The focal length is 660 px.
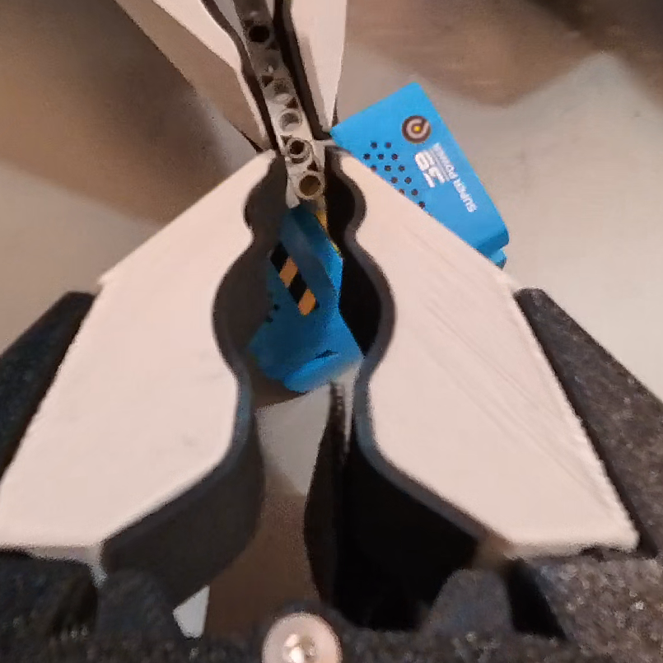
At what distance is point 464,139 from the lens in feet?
0.64

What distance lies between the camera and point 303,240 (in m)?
0.14

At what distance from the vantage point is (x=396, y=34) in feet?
0.67

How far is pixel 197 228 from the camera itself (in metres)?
0.11

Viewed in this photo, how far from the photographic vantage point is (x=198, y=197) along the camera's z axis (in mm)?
184

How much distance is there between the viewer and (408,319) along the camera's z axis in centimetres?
9.1

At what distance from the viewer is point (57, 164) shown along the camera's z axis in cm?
18.2

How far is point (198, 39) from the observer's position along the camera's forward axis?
130mm
